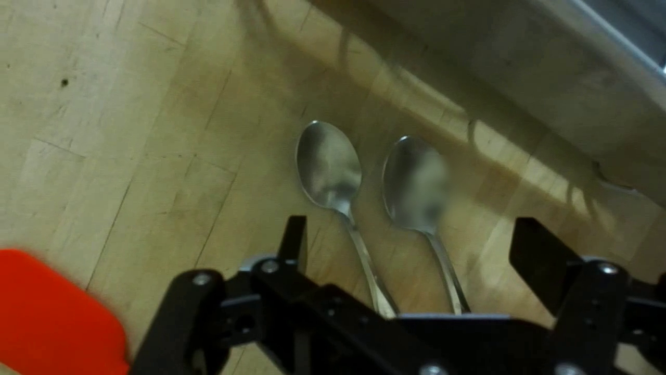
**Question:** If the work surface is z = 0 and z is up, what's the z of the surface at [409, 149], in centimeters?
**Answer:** Measured up from the work surface, the surface at [409, 149] is at 2.1 cm.

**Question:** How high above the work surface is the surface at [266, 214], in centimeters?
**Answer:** The surface at [266, 214] is 0.0 cm above the work surface.

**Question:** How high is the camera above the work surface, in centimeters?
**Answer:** The camera is 21.0 cm above the work surface.

